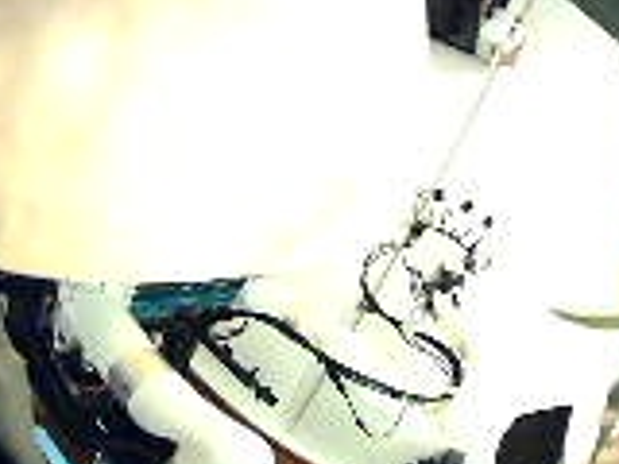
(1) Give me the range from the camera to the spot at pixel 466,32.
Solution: Estimated at 121.4 cm.
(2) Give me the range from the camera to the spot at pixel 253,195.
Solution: Estimated at 52.0 cm.
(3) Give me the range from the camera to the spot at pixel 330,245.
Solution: Estimated at 104.8 cm.
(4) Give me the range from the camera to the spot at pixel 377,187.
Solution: Estimated at 111.3 cm.
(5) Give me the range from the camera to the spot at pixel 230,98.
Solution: Estimated at 35.0 cm.
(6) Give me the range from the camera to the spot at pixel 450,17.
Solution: Estimated at 117.9 cm.
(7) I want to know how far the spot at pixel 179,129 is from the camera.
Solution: 32.8 cm, roughly.
